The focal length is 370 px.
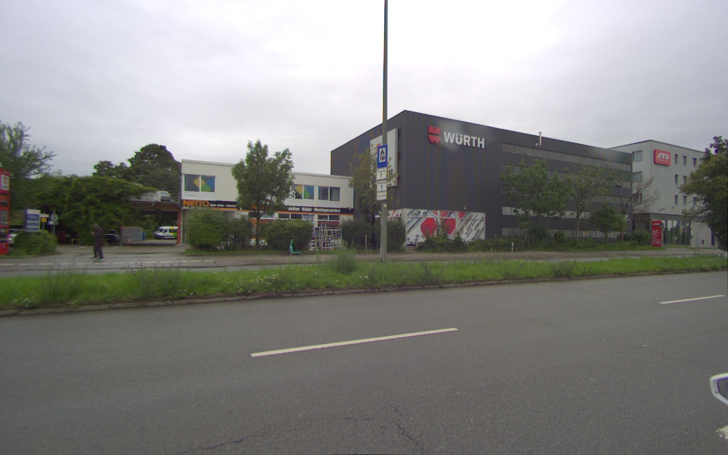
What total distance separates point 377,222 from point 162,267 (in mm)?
22351

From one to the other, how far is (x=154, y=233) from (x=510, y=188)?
220 ft

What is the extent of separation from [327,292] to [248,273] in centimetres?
173

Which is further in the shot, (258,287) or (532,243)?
(532,243)

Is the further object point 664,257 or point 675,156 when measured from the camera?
point 675,156

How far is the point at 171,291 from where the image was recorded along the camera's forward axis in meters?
6.88

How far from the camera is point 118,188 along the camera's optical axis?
35.6 m

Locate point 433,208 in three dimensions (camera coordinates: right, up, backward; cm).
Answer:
(651, 206, -3620)

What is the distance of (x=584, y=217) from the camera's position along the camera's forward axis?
43.7 metres

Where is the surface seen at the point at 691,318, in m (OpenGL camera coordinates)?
(5.62, -1.47, -6.45)

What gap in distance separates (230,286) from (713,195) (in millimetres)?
23671

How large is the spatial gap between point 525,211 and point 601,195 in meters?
19.2

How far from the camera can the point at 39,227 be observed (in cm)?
2197

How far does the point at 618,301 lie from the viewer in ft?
25.5

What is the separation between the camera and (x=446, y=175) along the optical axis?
3669 centimetres

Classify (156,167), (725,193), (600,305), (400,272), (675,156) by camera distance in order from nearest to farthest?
(600,305)
(400,272)
(725,193)
(675,156)
(156,167)

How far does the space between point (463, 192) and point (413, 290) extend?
3102 cm

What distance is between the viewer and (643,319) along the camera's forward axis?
633 centimetres

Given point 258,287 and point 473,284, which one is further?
point 473,284

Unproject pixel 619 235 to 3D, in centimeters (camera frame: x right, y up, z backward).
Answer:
(3112, -61, -4598)

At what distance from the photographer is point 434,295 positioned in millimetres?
7939

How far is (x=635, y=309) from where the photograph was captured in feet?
22.9

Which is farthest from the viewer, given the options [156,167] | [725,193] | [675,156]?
[156,167]
